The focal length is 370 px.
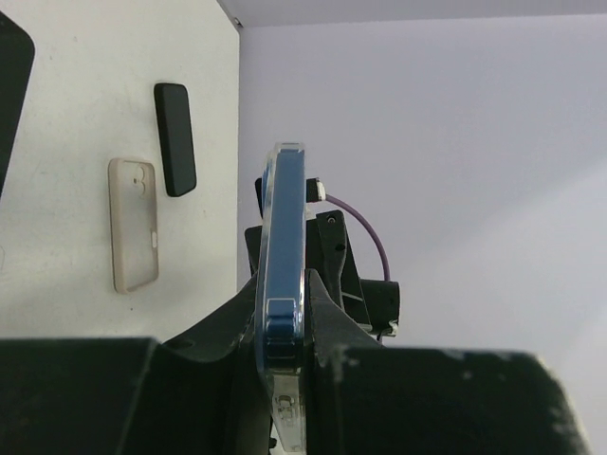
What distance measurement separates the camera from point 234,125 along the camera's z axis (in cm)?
78.7

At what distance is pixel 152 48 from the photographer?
18.15 inches

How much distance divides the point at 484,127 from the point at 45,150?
793 mm

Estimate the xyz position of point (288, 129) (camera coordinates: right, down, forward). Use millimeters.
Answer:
(-29, -233, 847)

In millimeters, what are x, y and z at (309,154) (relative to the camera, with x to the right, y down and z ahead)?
(18, -176, 845)

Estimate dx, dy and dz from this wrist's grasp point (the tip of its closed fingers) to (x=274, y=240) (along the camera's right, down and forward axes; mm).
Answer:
(-1, -15, -61)

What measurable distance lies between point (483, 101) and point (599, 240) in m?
0.389

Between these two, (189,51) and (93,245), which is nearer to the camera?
(93,245)

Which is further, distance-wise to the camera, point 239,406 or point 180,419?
point 239,406

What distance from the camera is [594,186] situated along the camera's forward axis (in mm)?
784

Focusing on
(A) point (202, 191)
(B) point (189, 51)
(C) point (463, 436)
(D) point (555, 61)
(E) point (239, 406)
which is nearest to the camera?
(C) point (463, 436)

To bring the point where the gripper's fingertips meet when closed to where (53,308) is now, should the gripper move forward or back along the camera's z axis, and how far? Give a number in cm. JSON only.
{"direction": "forward", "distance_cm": 17.2}

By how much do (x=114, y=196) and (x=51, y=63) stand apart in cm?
13.5

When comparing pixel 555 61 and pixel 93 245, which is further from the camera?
pixel 555 61

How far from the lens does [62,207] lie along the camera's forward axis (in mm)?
327

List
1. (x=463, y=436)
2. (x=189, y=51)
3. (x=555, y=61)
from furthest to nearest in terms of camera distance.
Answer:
(x=555, y=61) → (x=189, y=51) → (x=463, y=436)

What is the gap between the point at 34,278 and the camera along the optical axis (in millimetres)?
301

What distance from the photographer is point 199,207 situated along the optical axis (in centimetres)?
62.3

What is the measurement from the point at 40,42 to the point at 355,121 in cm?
63.0

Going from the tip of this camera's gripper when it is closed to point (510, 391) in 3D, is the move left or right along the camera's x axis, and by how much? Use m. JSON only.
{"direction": "right", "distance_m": 0.023}

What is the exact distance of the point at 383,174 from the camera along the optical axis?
2.712 ft

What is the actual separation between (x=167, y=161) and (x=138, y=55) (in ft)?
0.427

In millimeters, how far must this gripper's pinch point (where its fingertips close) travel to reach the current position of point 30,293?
262

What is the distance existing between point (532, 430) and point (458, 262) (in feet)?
2.832

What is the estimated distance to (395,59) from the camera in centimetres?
80.6

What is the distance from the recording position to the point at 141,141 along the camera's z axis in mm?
448

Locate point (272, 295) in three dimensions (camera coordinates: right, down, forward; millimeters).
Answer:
(-6, 14, 80)
